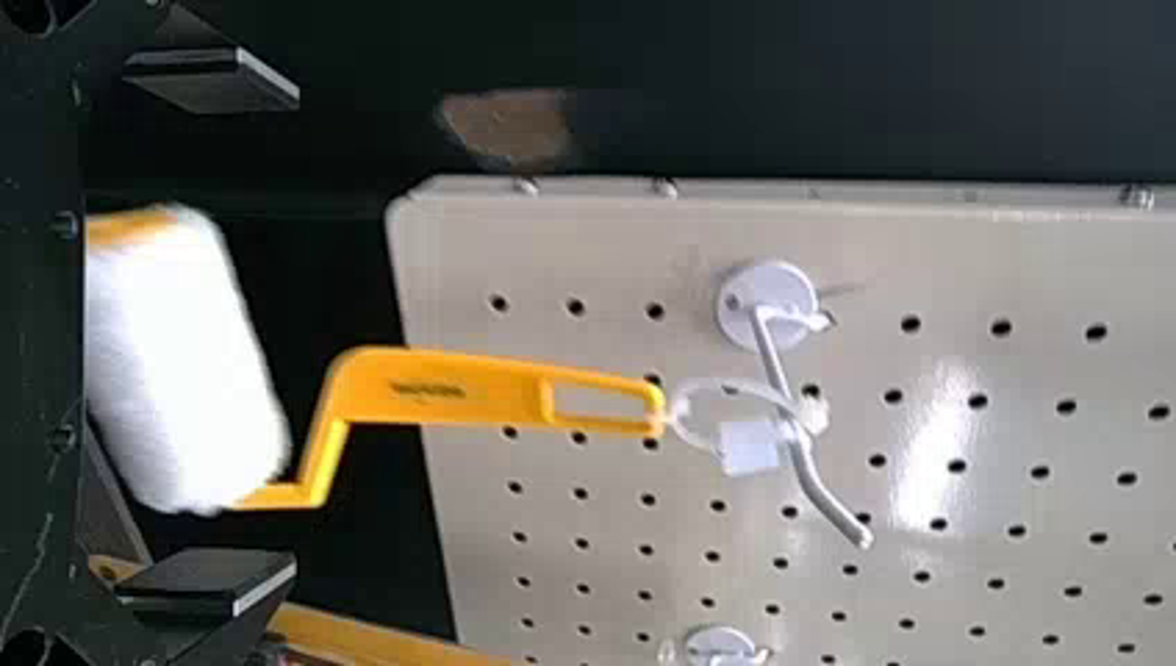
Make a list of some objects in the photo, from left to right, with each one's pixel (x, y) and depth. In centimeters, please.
yellow paint roller: [178, 387], 15.4 cm
metal hook: [769, 306], 20.5 cm
white pegboard: [997, 373], 20.7 cm

